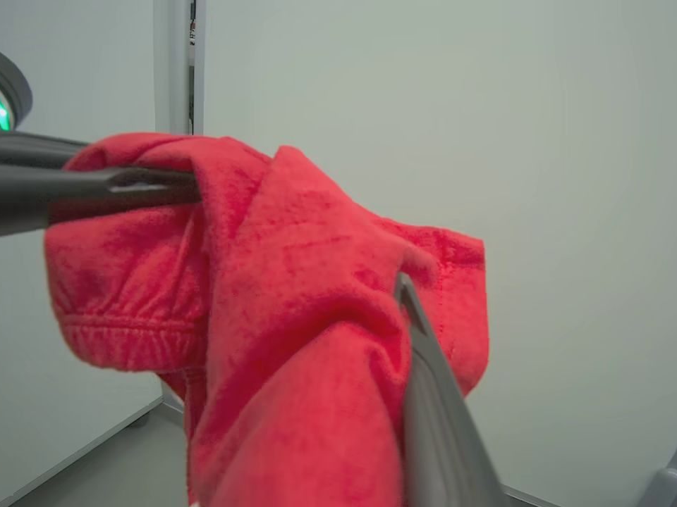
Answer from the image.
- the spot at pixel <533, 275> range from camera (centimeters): 51.4
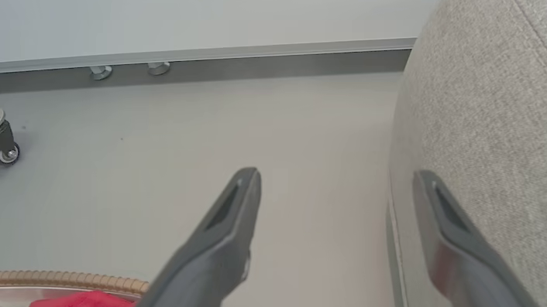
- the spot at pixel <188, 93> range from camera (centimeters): 66.5
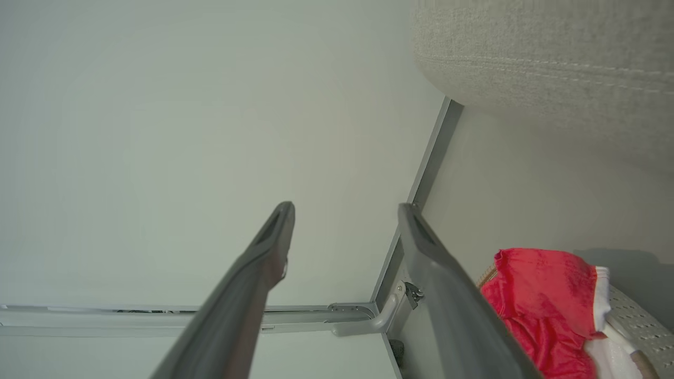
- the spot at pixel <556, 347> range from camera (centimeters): 32.2
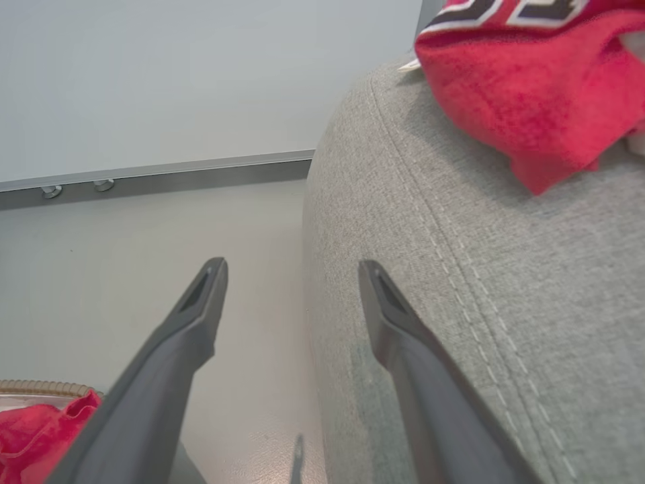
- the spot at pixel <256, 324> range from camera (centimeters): 45.0
